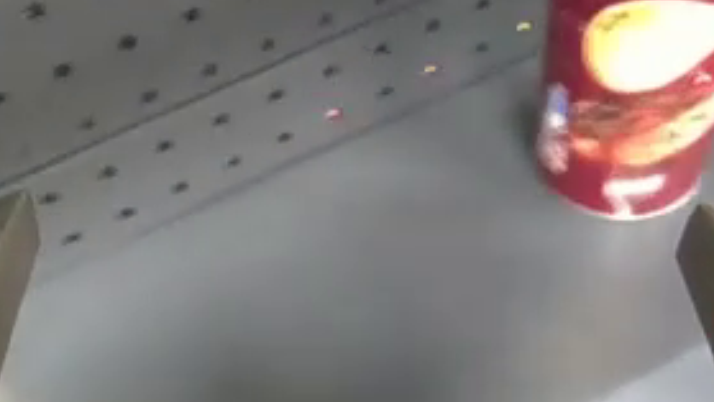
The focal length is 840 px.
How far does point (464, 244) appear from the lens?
1.107ft

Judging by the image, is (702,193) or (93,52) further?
(702,193)

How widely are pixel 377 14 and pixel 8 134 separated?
0.149 metres

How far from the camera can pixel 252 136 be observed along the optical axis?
350mm

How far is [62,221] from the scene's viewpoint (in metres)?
0.326

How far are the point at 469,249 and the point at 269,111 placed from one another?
9.8 centimetres

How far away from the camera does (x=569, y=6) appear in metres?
0.289

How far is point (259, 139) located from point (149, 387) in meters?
0.113

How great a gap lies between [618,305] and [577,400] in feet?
0.141

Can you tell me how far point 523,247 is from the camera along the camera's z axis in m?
0.335

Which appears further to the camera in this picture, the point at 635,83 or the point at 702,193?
the point at 702,193

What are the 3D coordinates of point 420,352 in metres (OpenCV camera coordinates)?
(0.023, 0.055, 0.307)

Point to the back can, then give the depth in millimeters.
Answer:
[664, 14], 267 millimeters

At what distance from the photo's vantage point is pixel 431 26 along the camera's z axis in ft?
1.197

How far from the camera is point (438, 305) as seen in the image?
12.56 inches

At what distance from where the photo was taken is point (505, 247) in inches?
13.20

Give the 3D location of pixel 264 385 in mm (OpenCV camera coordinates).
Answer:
(-34, 67, 302)
